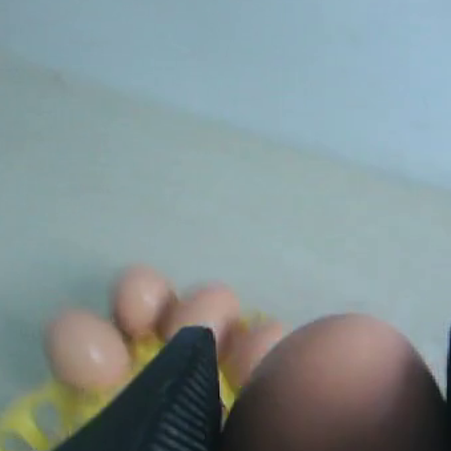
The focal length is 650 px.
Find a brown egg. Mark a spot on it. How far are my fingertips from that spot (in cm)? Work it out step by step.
Where the fingertips would meet: at (330, 373), depth ≈ 12.0 cm
Brown egg: at (87, 349), depth ≈ 40.7 cm
Forward = object depth - fingertip depth = 40.7 - 12.0 = 28.7 cm
Right of the fingertips ≈ -14.6 cm
Down from the fingertips ≈ 6.5 cm
Straight-line distance = sqrt(forward^2 + right^2 + down^2) = sqrt(28.7^2 + (-14.6)^2 + 6.5^2) = 32.8 cm
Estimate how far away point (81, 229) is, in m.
0.613
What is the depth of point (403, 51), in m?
0.520
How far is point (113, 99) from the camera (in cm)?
77.6
